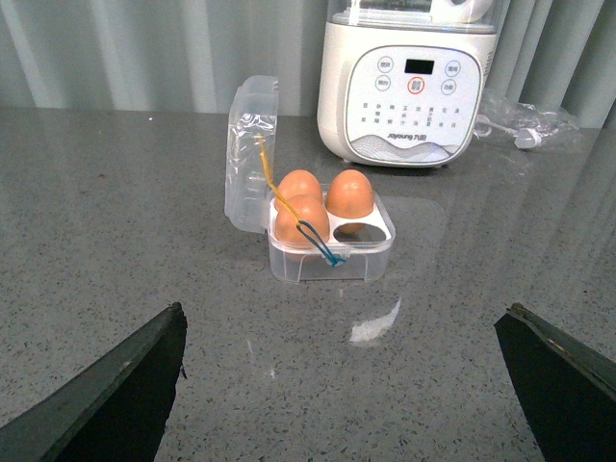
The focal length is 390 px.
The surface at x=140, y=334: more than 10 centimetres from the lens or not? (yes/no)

no

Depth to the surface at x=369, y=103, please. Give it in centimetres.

Its depth is about 43.6 centimetres.

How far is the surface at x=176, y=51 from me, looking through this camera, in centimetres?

Around 65.5 centimetres.

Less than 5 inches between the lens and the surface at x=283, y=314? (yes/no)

no

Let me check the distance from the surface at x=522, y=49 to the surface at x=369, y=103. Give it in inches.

About 15.9 inches, straight-line.

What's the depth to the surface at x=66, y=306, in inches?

Roughly 10.6 inches.

